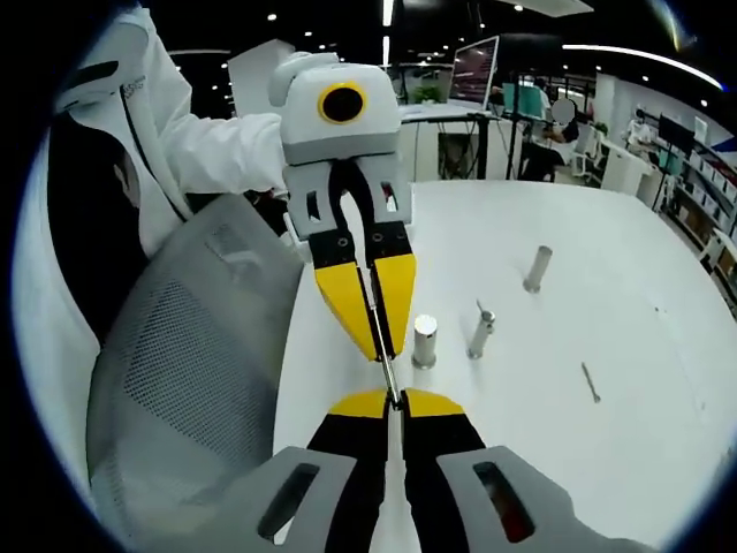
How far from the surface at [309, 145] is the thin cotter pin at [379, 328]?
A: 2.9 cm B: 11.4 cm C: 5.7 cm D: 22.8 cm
B: 11.4 cm
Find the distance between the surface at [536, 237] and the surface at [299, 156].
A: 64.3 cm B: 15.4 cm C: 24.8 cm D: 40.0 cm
D: 40.0 cm
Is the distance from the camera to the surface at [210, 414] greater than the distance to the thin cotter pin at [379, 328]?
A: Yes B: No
A: Yes
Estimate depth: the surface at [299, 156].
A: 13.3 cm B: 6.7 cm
A: 13.3 cm
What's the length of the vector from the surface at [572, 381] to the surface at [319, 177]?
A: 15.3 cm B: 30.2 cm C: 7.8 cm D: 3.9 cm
B: 30.2 cm
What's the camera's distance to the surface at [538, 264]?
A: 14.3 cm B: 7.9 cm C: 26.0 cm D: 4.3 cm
C: 26.0 cm
